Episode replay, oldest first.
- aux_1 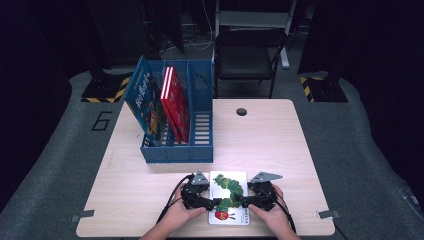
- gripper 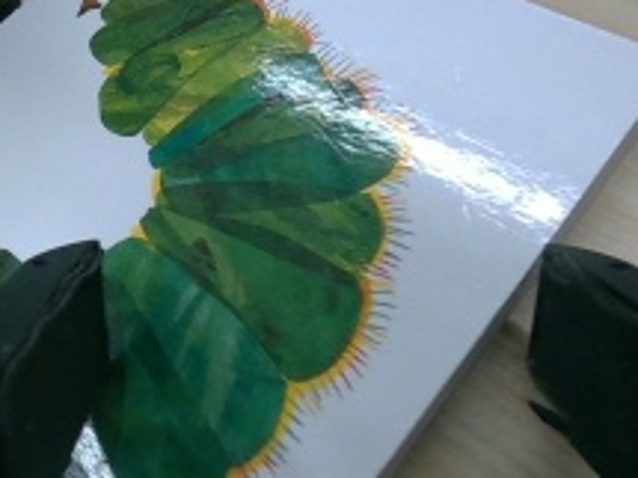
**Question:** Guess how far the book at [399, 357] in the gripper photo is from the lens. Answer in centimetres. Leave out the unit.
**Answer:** 9.7

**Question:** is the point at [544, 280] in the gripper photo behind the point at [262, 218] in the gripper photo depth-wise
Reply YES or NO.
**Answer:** NO

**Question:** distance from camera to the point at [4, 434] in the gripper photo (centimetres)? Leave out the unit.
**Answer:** 5.9

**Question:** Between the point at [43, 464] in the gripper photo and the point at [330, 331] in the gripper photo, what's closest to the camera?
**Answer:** point at [43, 464] in the gripper photo

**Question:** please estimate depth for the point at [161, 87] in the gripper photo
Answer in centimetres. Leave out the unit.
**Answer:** 12.8

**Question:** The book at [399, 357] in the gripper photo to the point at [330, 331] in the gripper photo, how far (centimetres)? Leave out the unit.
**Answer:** 1.1

